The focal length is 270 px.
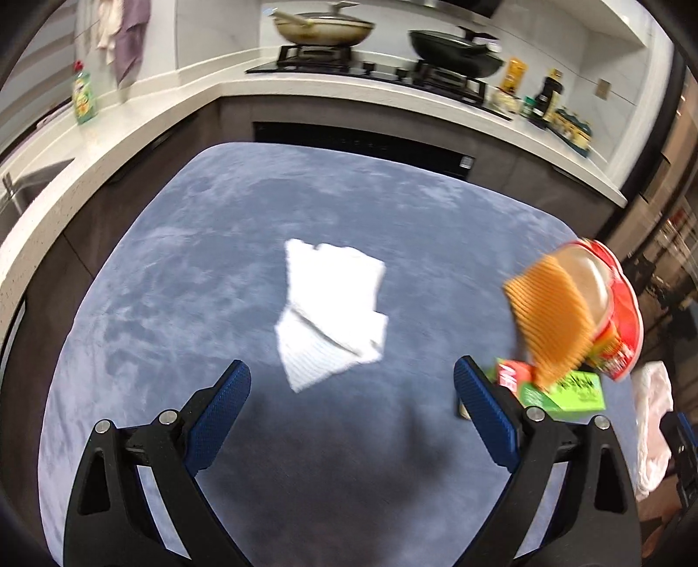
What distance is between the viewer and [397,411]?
0.549ft

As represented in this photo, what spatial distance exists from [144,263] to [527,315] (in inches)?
14.65

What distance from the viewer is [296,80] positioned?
473mm

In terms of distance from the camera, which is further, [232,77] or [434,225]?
[232,77]

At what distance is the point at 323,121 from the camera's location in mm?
566

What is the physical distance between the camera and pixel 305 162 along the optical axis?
0.339m

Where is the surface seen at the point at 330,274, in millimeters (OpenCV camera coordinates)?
(-14, -6, 195)

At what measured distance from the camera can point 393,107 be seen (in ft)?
1.713

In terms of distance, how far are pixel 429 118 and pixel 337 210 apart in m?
0.446

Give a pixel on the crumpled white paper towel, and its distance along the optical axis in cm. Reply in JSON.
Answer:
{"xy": [332, 305], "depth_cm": 18.2}

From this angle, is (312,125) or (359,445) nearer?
(359,445)

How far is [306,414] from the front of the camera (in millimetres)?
159

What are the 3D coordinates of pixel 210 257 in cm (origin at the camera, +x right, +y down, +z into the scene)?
(-12.8, -2.3, 22.2)

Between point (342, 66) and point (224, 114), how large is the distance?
366mm

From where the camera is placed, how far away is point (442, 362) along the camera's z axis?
0.194 meters

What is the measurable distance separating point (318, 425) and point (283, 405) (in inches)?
1.03

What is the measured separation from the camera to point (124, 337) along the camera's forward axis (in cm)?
16.1

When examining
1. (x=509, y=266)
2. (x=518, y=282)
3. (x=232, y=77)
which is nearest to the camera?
(x=518, y=282)
